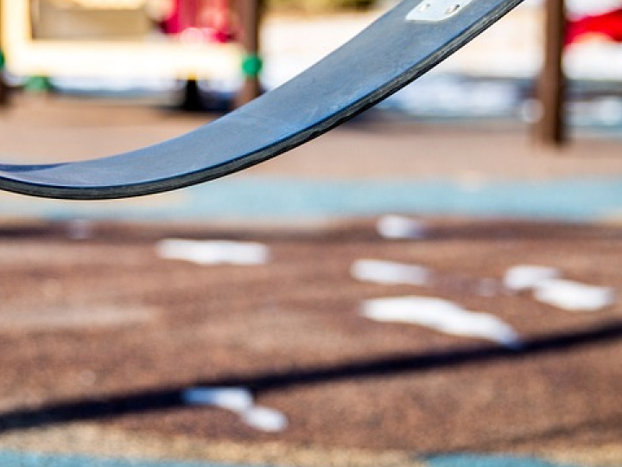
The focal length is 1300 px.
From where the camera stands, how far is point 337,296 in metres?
4.12

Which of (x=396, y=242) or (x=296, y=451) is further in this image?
(x=396, y=242)

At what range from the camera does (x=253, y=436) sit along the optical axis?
284cm

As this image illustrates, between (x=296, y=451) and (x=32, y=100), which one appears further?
(x=32, y=100)

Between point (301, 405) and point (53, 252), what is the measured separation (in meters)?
1.80

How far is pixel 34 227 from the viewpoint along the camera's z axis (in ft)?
16.6

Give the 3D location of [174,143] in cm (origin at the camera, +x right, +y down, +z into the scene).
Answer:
(-21, -14, 200)

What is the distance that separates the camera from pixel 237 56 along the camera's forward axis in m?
7.84

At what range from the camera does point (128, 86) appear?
1176 centimetres

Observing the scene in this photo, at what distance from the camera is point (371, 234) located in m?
5.14

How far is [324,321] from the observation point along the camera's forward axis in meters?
3.82

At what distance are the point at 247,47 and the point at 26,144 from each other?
1411 mm

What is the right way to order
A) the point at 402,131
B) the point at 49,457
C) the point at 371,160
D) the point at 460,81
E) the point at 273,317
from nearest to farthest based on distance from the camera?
the point at 49,457 → the point at 273,317 → the point at 371,160 → the point at 402,131 → the point at 460,81

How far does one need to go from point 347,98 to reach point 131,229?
338 cm

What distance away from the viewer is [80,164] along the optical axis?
6.53 feet

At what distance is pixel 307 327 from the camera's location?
374 centimetres

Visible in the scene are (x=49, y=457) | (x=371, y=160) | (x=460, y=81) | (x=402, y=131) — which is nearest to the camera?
(x=49, y=457)

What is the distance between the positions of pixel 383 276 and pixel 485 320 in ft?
1.97

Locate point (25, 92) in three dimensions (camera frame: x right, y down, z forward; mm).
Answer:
(-2300, -1132, 10268)

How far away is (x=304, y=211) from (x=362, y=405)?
8.46 ft

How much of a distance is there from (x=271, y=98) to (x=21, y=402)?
4.13 feet

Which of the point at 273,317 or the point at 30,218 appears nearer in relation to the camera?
the point at 273,317

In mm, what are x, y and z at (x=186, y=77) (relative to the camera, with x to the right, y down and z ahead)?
(-826, -1037, 8571)
